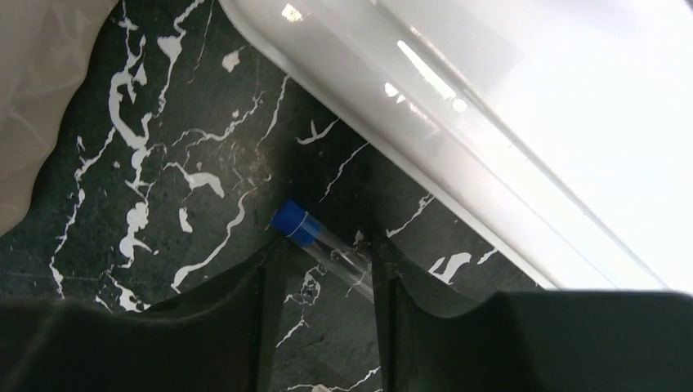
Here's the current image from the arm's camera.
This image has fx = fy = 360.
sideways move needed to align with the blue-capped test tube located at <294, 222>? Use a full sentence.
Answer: Lining my fingers up with the blue-capped test tube located at <294, 222> takes a sideways move of 0.5 in to the left.
